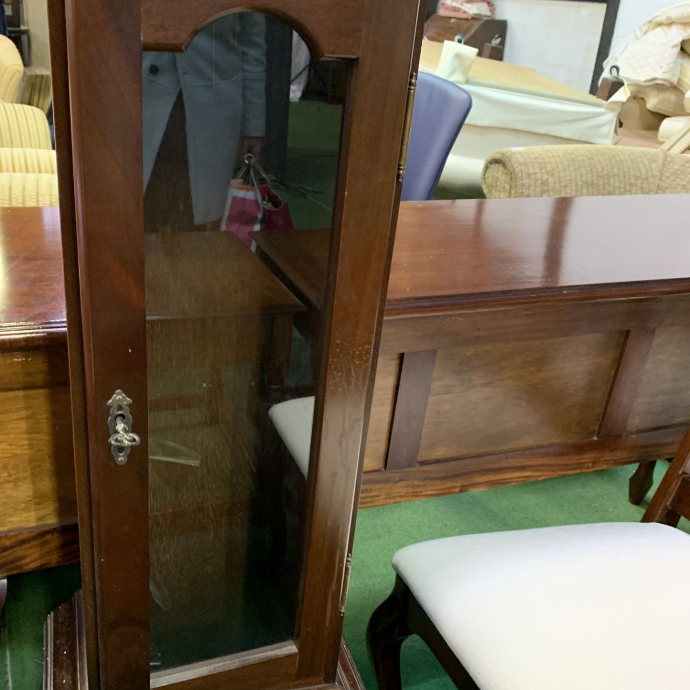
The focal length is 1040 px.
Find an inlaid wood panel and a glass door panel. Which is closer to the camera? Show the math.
Inlaid wood panel: pixel (516, 395), depth ≈ 180.2 cm
Glass door panel: pixel (235, 327), depth ≈ 113.6 cm
Depths: 113.6 < 180.2
Closer to the camera: glass door panel
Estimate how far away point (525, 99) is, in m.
5.386
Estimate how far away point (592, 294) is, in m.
1.716
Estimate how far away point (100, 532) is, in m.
1.116
